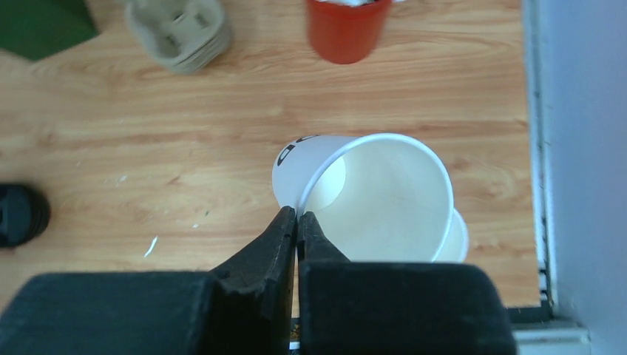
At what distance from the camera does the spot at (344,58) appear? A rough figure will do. 17 in
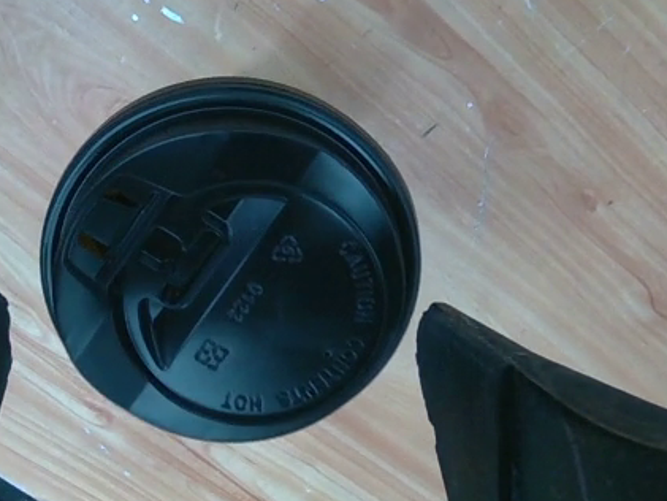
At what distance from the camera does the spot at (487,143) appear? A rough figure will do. 11 in
